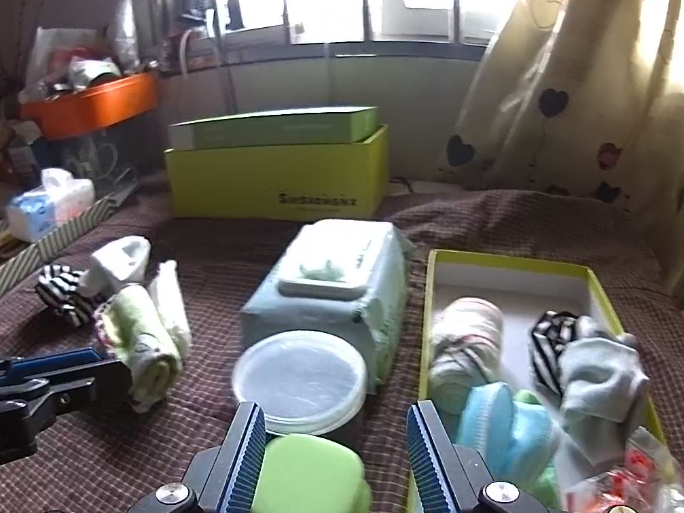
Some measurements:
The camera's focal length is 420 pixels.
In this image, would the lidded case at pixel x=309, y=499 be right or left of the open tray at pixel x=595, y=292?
left
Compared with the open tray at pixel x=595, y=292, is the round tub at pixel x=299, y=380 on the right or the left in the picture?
left
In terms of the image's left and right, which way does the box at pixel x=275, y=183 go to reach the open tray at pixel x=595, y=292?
right
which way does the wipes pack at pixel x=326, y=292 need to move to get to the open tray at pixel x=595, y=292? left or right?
right
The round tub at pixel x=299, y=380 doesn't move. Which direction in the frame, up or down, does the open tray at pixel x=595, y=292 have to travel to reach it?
down
